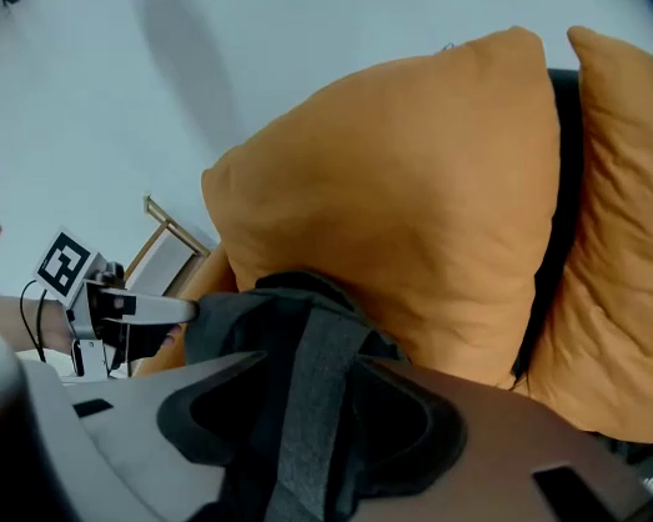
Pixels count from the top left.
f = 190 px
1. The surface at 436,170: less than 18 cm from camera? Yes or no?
yes
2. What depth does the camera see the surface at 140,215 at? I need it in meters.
about 0.696 m
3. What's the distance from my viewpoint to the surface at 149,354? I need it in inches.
about 6.1 in
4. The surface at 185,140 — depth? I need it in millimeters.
about 409 mm
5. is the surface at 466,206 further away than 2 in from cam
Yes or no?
yes
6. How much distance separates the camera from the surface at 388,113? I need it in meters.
about 0.111 m
